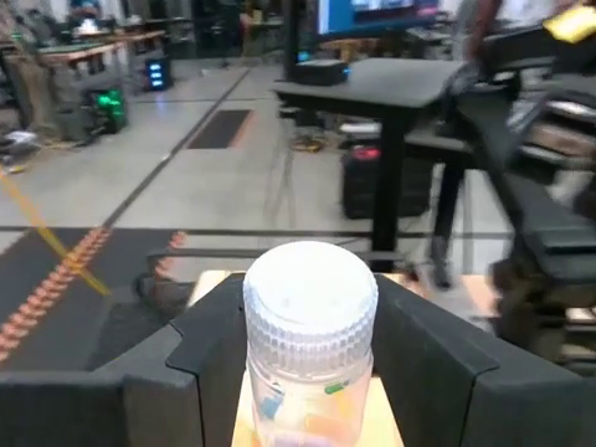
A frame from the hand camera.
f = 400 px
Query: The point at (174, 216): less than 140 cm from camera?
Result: no
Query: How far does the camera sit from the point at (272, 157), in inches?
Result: 134.7
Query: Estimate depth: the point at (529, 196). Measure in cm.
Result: 39.9
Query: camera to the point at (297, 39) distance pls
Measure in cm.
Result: 105.5
